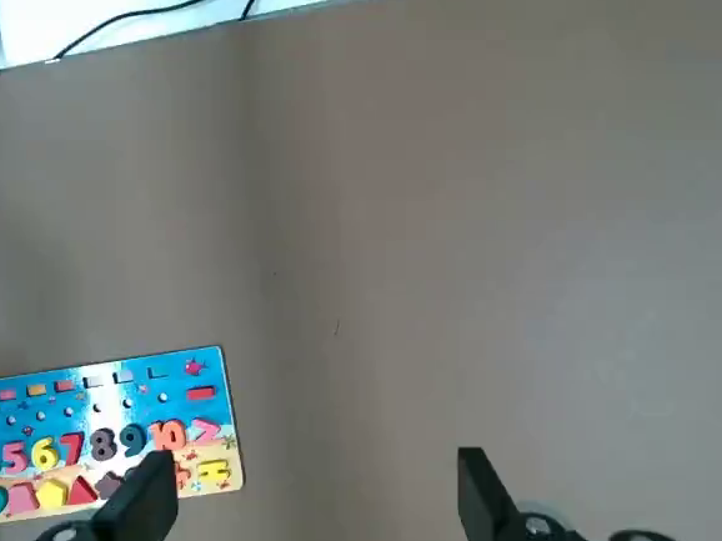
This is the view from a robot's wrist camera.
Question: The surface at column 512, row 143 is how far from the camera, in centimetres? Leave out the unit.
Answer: 57

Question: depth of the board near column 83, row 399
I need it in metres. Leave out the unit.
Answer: 0.58

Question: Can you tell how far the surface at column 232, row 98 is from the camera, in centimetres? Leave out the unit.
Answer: 58

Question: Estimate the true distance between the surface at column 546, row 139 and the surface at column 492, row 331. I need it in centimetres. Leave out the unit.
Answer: 23

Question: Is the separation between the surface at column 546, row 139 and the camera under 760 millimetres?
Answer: Yep

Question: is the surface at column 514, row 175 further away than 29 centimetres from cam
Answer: Yep

